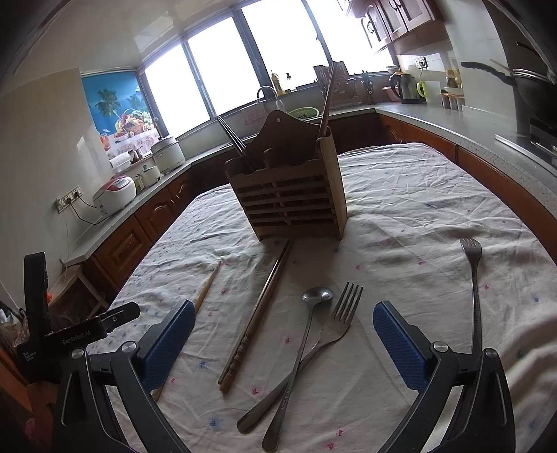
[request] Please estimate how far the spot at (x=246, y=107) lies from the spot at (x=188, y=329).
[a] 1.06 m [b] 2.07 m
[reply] b
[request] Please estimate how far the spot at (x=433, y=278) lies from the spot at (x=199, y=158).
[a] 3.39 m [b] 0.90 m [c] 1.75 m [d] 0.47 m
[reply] c
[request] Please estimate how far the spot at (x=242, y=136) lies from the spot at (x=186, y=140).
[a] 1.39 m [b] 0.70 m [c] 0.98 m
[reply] b
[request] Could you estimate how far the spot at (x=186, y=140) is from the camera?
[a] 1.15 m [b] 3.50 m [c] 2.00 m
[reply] c
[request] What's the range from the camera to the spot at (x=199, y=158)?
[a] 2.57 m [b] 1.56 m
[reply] b
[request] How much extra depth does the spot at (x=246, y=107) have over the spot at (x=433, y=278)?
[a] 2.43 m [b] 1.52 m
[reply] b
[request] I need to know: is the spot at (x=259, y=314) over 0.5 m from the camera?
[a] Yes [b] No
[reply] b
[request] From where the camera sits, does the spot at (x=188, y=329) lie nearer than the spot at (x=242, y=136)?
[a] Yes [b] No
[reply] a
